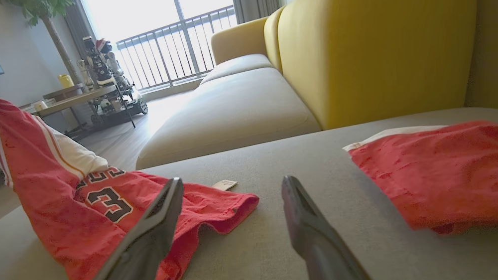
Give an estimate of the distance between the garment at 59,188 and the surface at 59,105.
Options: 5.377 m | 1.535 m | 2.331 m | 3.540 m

2.331 m

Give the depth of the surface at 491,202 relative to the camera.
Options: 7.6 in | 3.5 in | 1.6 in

7.6 in

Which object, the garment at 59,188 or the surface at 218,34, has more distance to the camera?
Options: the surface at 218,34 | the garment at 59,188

the surface at 218,34

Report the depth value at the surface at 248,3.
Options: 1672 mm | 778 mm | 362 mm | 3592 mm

3592 mm

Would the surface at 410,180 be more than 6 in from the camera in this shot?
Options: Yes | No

Yes

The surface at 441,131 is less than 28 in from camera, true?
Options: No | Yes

Yes

